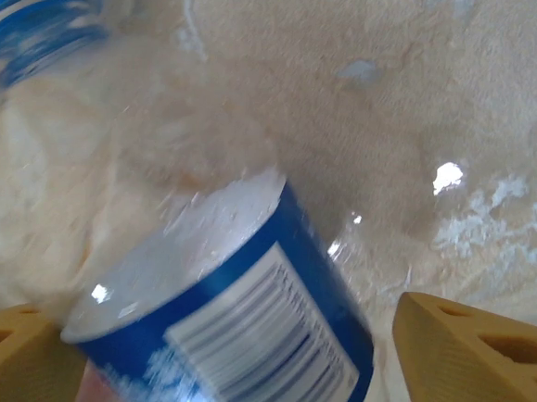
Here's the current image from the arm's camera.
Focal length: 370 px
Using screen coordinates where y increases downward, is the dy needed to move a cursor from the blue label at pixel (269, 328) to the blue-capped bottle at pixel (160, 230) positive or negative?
negative
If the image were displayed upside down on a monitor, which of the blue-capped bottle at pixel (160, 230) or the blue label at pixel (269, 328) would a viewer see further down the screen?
the blue-capped bottle
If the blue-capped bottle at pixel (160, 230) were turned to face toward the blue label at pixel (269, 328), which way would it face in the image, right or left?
right
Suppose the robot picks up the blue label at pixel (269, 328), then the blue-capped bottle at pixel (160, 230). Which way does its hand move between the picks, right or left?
left
